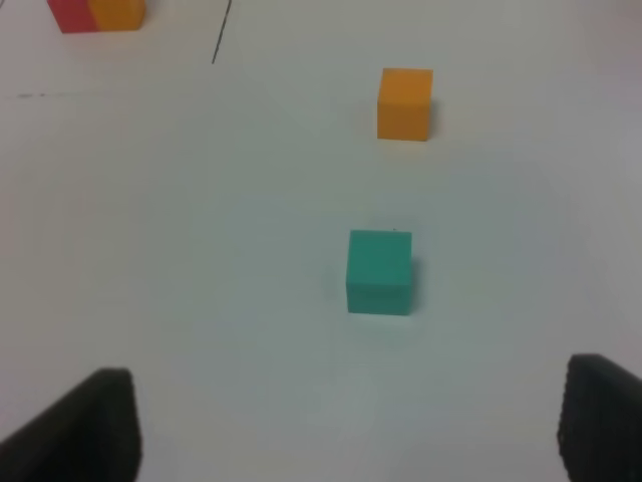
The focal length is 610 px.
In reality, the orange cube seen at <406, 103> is 1.6 inches wide.
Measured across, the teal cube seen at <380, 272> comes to 1.7 inches.
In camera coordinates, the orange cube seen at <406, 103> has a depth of 18.7 inches.
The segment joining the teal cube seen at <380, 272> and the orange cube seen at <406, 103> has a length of 6.2 inches.
